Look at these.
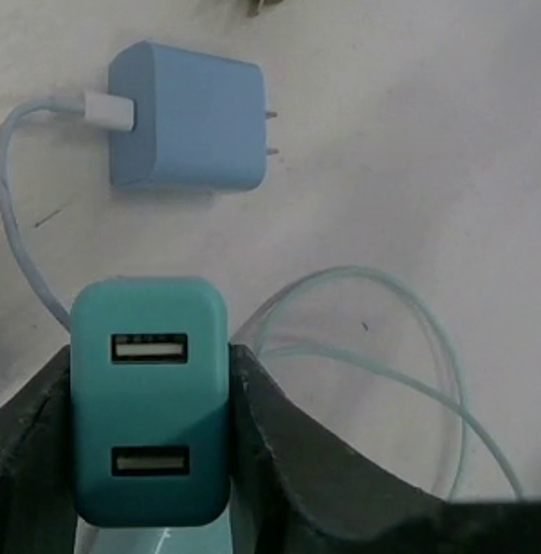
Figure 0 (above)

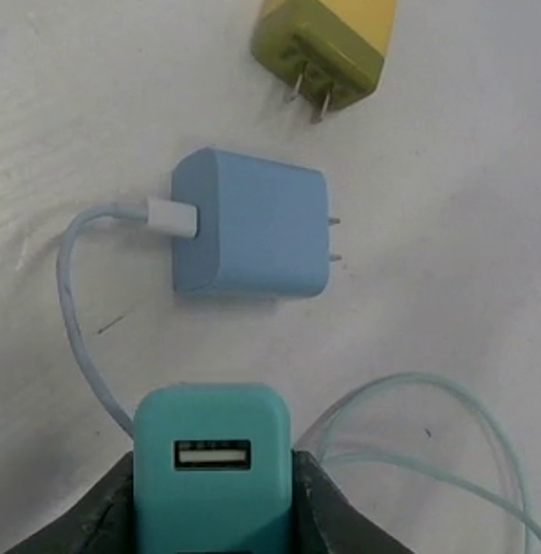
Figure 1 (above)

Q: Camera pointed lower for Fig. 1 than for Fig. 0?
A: No.
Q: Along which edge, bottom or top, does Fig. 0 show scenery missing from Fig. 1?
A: Bottom.
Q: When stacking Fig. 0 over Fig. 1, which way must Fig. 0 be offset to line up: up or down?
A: Down.
